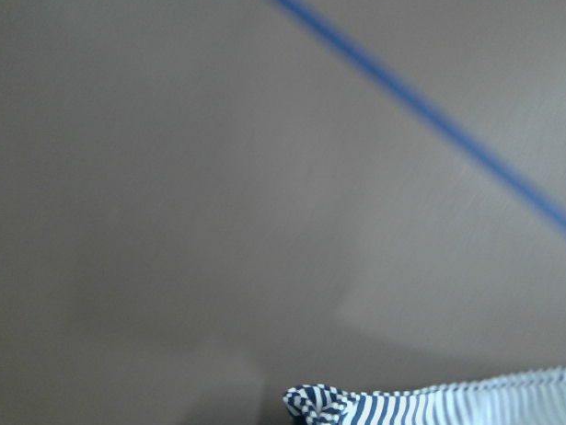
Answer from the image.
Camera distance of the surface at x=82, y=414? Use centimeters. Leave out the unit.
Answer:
18.7
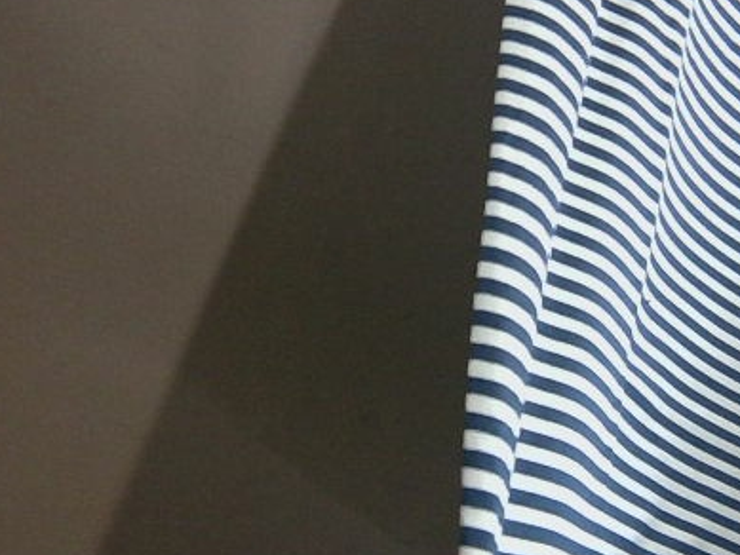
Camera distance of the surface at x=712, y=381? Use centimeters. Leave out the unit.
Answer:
25.7
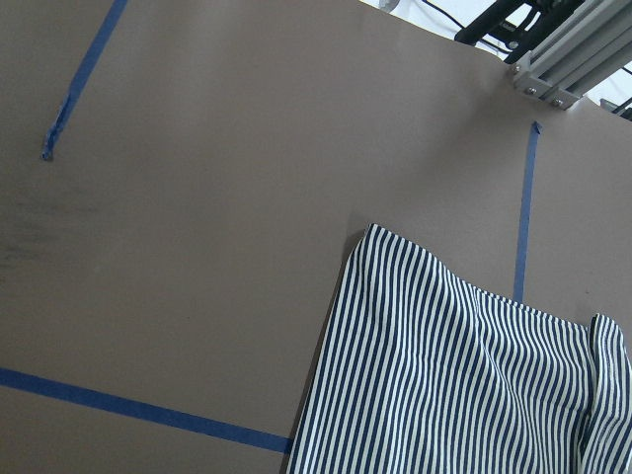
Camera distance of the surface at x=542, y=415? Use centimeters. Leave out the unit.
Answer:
37.9
